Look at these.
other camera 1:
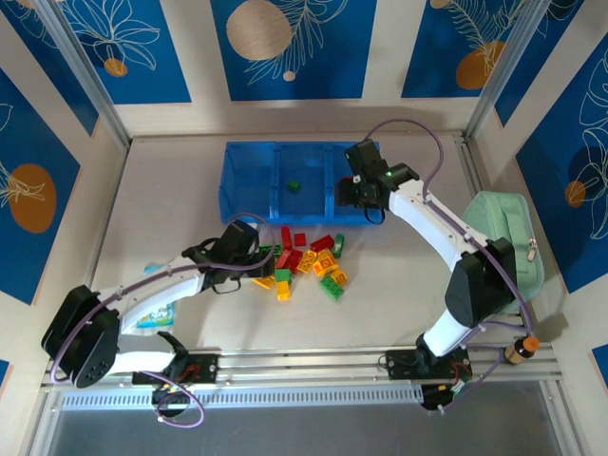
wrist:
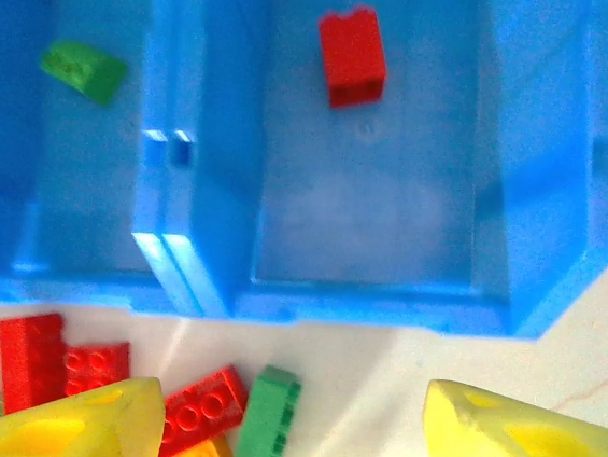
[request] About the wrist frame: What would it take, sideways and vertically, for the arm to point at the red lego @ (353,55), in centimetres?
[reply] right by 3.2 cm, up by 6.3 cm
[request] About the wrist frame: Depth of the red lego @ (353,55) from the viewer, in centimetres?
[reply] 22.7 cm
